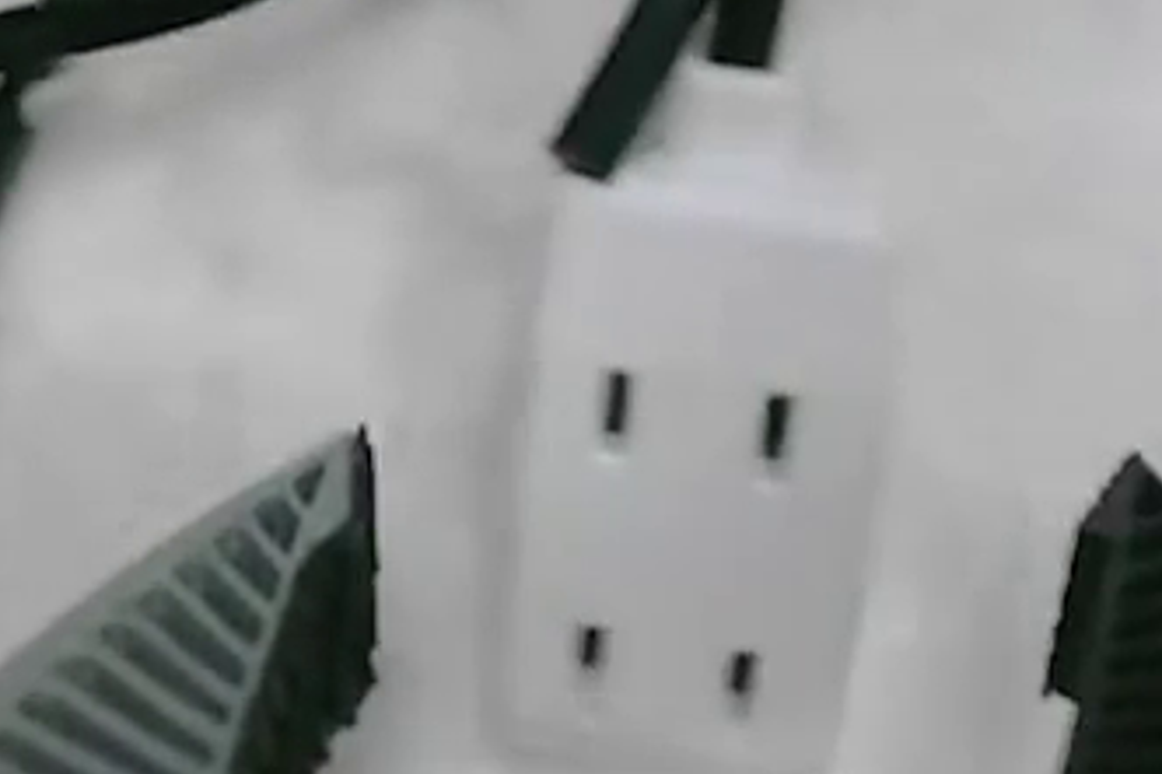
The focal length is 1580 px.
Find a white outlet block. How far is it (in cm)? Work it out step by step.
Position in the image: (698, 474)
Edge pixels: (662, 766), (748, 75)
Span in pixels = √((748 - 662)² + (766 - 75)²) = 696 px
Real span ≈ 5.9 cm
Depth = focal length · real span / span in pixels = 1580 · 5.9 / 696 = 13.4 cm
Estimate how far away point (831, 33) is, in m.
0.130
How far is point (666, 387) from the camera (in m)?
0.129
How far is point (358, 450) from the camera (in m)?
0.122
